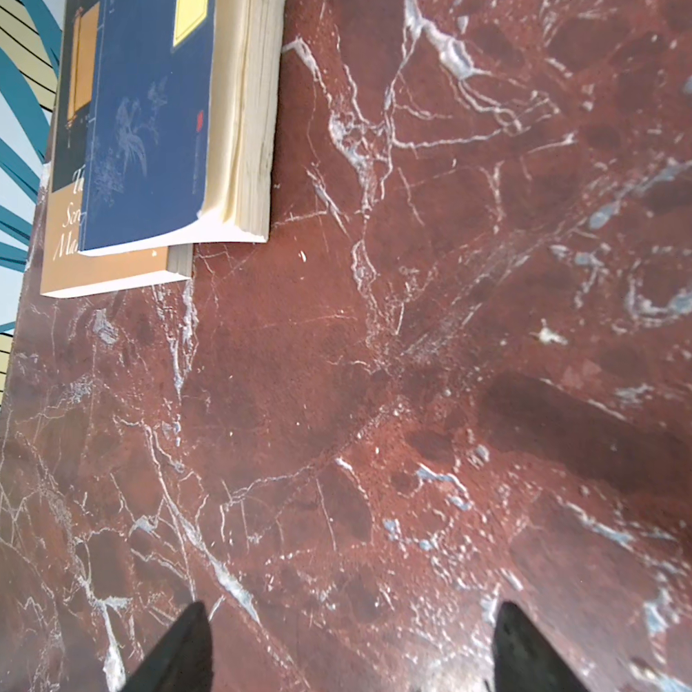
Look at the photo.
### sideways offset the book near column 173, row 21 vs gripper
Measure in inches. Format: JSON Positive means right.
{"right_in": -3.2}

